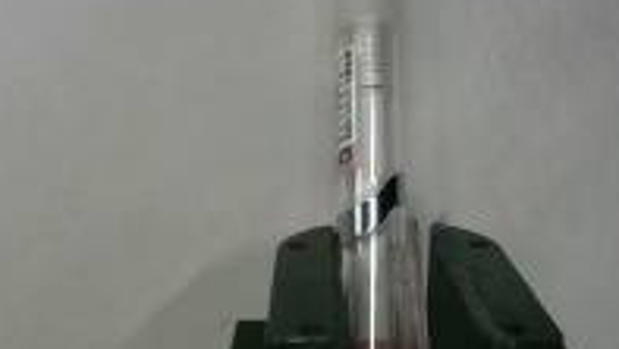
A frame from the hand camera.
which one is more distant the spot at [372, 149] or the spot at [564, 58]
Reply in plain English. Farther: the spot at [564, 58]
Report the depth value at the spot at [570, 89]. In millimeters, please. Reply in plain English. 136 mm from the camera.
What's the depth to the spot at [356, 227], in millimeters? Reply in plain English. I'd estimate 93 mm.
